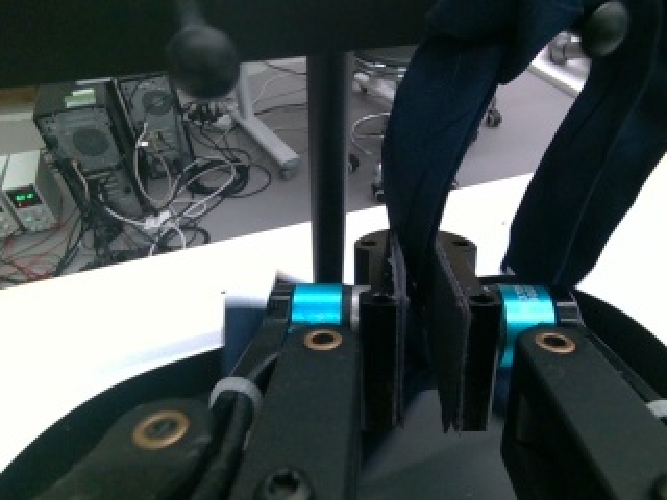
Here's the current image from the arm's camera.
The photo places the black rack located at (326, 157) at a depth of fourteen centimetres.
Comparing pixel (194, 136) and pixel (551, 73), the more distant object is pixel (551, 73).
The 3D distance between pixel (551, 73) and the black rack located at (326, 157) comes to two hundred thirty-seven centimetres.
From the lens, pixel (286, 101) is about two hundred four centimetres away.
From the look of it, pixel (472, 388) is eight centimetres from the camera.
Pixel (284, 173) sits one hundred fifty-seven centimetres from the camera.
